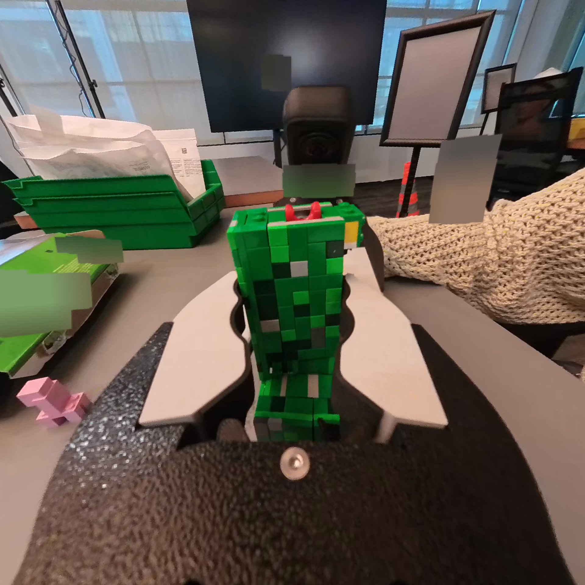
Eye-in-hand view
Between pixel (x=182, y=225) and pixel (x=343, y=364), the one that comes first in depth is pixel (x=343, y=364).
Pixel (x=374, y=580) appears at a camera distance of 37 mm.
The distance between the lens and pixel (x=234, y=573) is 37 mm.
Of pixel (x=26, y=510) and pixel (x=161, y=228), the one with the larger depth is pixel (x=161, y=228).
